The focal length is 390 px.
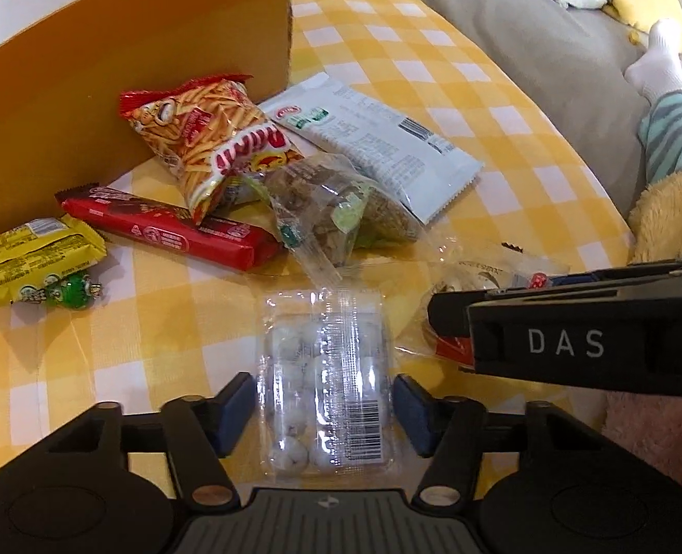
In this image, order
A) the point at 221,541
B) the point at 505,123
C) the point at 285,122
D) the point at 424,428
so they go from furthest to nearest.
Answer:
1. the point at 505,123
2. the point at 285,122
3. the point at 424,428
4. the point at 221,541

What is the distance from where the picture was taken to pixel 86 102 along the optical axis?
14.6cm

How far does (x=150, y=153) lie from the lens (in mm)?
203

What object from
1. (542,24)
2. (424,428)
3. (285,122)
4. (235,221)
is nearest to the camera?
(424,428)

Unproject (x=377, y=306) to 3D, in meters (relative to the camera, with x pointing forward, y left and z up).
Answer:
(0.154, -0.014, -0.012)

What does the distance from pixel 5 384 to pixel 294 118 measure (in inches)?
8.83

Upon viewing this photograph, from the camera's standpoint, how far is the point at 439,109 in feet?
0.82

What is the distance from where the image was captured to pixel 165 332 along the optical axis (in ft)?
0.54

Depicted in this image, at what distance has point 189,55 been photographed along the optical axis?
6.71 inches

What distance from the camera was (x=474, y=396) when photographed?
0.17 meters

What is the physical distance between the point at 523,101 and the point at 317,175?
0.22 m

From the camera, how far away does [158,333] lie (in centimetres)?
16.3

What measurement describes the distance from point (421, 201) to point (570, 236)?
0.351 ft

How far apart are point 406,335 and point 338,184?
0.242 ft

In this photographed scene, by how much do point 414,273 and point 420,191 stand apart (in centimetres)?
4.3

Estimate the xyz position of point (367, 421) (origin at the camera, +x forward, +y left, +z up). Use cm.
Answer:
(13.3, -1.0, -5.2)

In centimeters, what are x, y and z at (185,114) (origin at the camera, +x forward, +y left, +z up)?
(16.2, 7.3, 7.8)

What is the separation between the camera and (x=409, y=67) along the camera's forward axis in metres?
0.27

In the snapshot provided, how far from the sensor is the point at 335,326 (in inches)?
5.79

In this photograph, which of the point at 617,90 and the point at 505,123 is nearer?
the point at 505,123

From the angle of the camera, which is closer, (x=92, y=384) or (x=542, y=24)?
(x=92, y=384)

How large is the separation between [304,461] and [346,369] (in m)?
0.04

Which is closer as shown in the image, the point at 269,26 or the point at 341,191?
the point at 341,191
